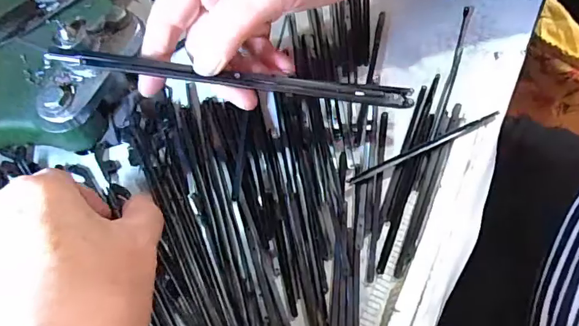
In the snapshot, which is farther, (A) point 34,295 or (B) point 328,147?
(B) point 328,147

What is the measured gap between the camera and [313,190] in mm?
256

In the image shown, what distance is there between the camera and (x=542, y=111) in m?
0.662

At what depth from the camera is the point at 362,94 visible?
0.246 metres

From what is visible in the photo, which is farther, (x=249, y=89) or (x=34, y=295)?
(x=249, y=89)

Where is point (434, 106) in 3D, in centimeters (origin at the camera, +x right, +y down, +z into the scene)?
(8.6, -3.3, 27.4)

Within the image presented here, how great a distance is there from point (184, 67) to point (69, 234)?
4.09 inches

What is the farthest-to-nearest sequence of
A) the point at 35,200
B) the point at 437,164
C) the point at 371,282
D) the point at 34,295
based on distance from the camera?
the point at 437,164
the point at 371,282
the point at 35,200
the point at 34,295

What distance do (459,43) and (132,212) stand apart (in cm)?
22.2

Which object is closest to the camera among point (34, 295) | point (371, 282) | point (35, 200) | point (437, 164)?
point (34, 295)

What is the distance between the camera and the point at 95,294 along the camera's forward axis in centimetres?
15.9

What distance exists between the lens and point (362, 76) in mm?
287

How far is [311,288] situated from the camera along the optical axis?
23.8 centimetres

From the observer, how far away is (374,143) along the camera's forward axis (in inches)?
10.51

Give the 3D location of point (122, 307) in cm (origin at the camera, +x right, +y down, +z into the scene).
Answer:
(-5.8, 5.1, 16.1)

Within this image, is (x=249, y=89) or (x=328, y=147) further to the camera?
(x=328, y=147)

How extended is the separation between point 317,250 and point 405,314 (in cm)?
5.4

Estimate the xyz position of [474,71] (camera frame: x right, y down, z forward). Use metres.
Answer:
(0.114, -0.057, 0.284)

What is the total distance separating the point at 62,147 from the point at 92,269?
5.60 inches

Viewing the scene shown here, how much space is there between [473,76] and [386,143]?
0.071 metres

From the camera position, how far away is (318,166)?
264mm

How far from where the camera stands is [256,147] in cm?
26.8

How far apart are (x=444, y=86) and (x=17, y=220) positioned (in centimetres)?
23.3
